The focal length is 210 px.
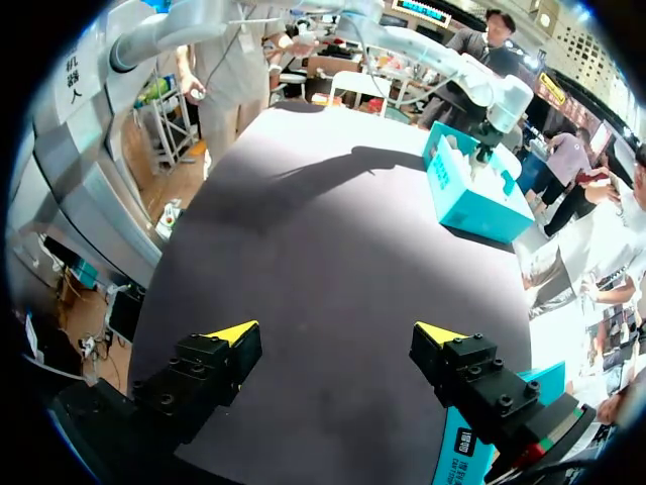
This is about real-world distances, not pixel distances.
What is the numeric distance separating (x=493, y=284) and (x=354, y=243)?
394mm

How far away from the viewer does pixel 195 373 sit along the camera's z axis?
2.17 inches

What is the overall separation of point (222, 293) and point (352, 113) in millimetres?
854

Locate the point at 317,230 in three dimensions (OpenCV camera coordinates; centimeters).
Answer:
(-4.1, -3.7, 44.9)

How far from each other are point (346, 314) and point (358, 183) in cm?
34.5

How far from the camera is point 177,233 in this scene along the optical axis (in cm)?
38.8

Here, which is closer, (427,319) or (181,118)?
(427,319)

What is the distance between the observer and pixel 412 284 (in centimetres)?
41.8

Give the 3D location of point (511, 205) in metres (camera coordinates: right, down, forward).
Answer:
(0.581, -0.143, 0.522)

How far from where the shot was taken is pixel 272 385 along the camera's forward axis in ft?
0.930

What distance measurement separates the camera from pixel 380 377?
31.6 cm

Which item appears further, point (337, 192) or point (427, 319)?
point (337, 192)

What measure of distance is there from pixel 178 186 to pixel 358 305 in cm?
180.0

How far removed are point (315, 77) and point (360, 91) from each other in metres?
1.100

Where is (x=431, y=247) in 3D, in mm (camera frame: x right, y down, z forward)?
(227, -3, 477)

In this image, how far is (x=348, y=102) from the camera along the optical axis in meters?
2.113

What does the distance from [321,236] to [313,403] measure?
0.322 meters

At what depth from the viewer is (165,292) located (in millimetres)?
318

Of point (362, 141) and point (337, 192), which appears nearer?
point (337, 192)

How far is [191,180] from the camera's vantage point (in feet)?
4.621

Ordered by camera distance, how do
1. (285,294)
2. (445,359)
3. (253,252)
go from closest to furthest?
(445,359) < (285,294) < (253,252)

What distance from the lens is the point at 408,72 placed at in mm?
1843

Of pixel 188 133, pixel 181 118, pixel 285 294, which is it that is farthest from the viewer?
pixel 188 133
